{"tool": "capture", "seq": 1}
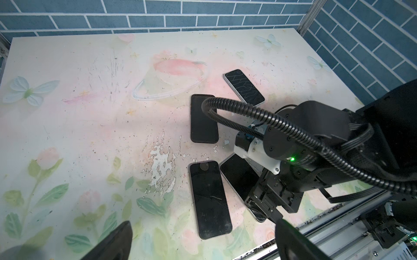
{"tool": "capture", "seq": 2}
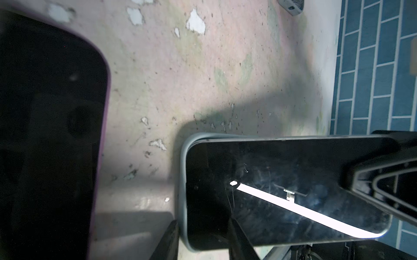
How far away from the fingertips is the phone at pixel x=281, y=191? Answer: 5.8 centimeters.
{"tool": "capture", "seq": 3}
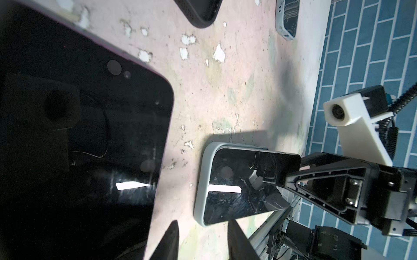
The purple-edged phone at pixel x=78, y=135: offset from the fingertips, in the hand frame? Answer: Left by 5.2 centimeters, up by 6.2 centimeters, back by 0.4 centimeters.
